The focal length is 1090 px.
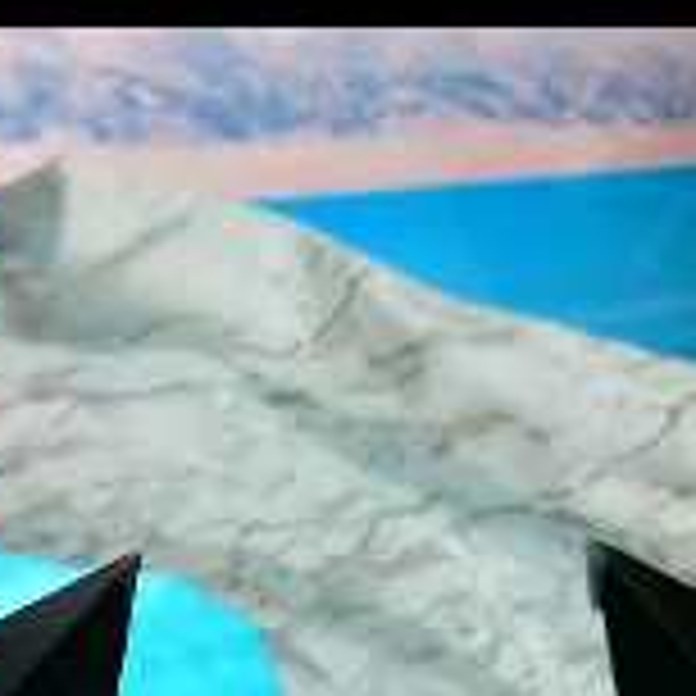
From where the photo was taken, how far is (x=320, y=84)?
1.877 feet

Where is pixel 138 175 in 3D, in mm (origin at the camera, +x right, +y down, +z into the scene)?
(-98, -81, 516)

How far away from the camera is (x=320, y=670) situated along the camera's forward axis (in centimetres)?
45.6

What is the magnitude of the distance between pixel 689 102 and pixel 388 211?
0.220 metres

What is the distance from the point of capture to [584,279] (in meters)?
0.586

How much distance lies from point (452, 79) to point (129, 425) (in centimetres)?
27.1

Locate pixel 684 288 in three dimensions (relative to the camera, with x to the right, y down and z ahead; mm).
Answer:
(185, -32, 607)

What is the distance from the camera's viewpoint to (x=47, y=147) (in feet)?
1.659

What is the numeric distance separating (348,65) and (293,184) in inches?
3.22

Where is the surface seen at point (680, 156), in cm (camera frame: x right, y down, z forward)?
(19.1, -11.0, 64.0)

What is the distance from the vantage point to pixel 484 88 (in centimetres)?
60.9

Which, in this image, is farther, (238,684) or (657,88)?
(657,88)

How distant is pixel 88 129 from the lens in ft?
1.696

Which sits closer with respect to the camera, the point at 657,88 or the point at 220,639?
the point at 220,639

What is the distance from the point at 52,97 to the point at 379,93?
0.554ft

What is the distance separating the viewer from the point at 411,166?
1.879 ft

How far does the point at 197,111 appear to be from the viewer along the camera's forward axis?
0.541m

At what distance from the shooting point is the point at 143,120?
528 mm

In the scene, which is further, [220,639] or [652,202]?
[652,202]

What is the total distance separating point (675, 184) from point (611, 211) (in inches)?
2.00

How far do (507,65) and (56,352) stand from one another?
30.5 centimetres
